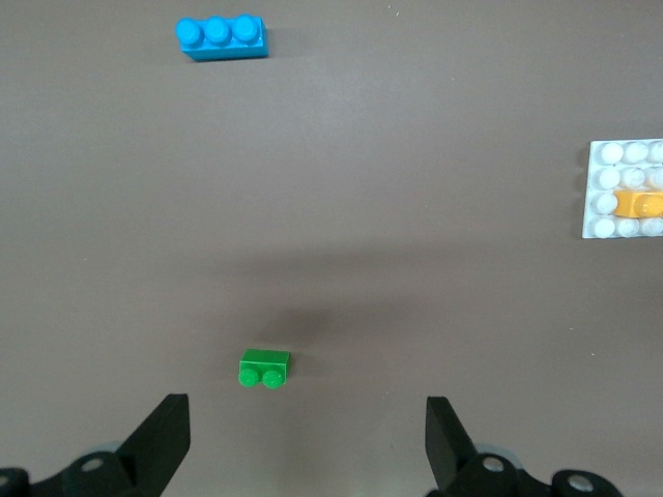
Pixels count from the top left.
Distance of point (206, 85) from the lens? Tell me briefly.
49.4 centimetres, roughly.
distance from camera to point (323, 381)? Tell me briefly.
The depth is 57.8 centimetres.
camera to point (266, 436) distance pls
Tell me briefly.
Around 59.8 centimetres.
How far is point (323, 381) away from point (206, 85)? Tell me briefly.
About 42.6 centimetres, straight-line.
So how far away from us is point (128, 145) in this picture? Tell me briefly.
50.8 centimetres.
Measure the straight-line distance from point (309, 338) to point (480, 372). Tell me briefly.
I get 25.1 centimetres.
